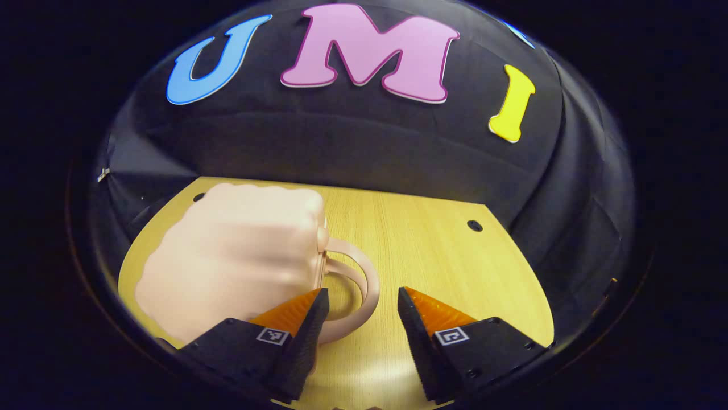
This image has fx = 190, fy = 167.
Is the separation between the wooden table at pixel (x=431, y=257) and the camera under 200 mm? True or false?
false
what depth is the spot at (x=279, y=310) at
A rough figure will do.
84 mm
Estimate the camera's range to the spot at (x=241, y=180). A rough figure will do.
415 mm
How much distance separates the camera from the spot at (x=394, y=232)? A rough figure will do.
400 mm
Is distance camera to the spot at (x=315, y=97) smaller than 100 mm? True or false?
false
The spot at (x=412, y=312) is how far from the camera? A rough figure will do.
94 mm
From this vantage point, how far off is the spot at (x=342, y=190)? A rough figure will do.
464 mm
